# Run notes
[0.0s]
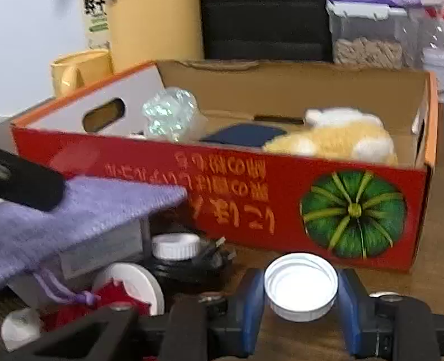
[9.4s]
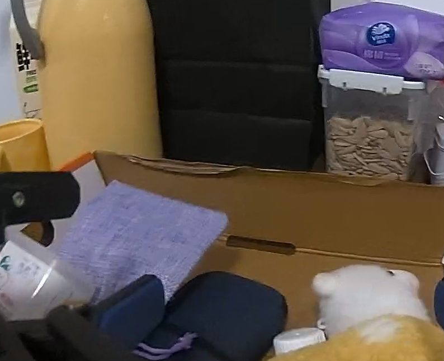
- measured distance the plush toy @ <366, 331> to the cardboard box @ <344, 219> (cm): 15
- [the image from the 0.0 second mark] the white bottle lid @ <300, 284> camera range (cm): 15
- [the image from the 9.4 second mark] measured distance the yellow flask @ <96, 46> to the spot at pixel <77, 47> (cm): 2
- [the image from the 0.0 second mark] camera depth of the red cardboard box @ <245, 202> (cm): 25
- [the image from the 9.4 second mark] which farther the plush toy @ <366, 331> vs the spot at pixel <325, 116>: spot at pixel <325, 116>
